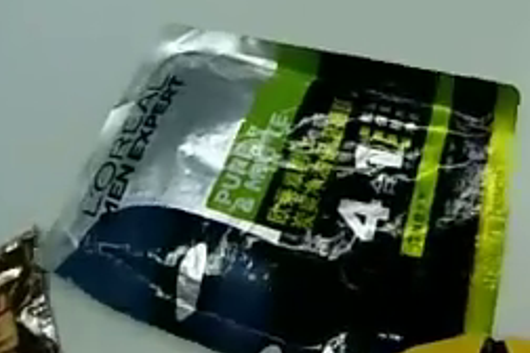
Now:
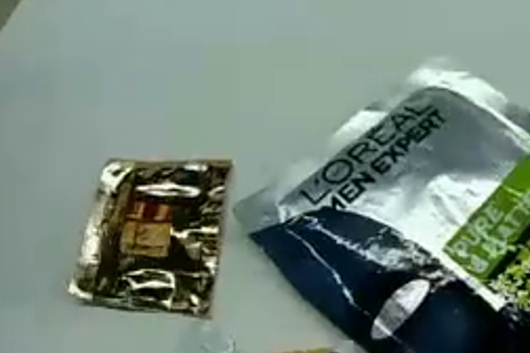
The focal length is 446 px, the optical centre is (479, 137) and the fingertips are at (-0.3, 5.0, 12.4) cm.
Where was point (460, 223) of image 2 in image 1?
[217, 172]
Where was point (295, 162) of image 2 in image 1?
[73, 187]
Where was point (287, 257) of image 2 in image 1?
[92, 279]
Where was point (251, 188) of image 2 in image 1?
[47, 230]
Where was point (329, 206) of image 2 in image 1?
[105, 212]
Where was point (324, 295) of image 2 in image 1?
[131, 298]
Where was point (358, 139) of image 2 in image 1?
[115, 138]
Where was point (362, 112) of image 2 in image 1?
[113, 111]
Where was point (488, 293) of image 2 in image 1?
[264, 229]
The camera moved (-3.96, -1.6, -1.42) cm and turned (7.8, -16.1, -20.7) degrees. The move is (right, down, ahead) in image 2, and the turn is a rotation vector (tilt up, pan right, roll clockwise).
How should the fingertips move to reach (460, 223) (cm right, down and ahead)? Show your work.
Same point in image 1: (217, 172)
Lens distortion: too large to triangulate
Depth ~ 14.4 cm
Right of the camera = (x - centre x) * depth / focal length = (460 - 479) * 14.4 / 446 = -0.6 cm
Down from the camera = (y - centre y) * depth / focal length = (223 - 137) * 14.4 / 446 = 2.8 cm
From the fingertips = (right, down, depth) - fingertips = (-0.6, 2.8, 14.4) - (-0.3, 5.0, 12.4) = (-0.3, -2.2, 2.0) cm
Would closing now pinch that exact spot? no
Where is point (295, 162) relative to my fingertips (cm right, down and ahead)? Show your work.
Same point in image 1: (73, 187)
Lens distortion: too large to triangulate
Depth ~ 15.8 cm
Right of the camera ~ -6.9 cm
Down from the camera ~ 0.9 cm
From the fingertips = (right, down, depth) - fingertips = (-6.9, 0.9, 15.8) - (-0.3, 5.0, 12.4) = (-6.6, -4.1, 3.4) cm
Would closing now pinch that exact spot? no
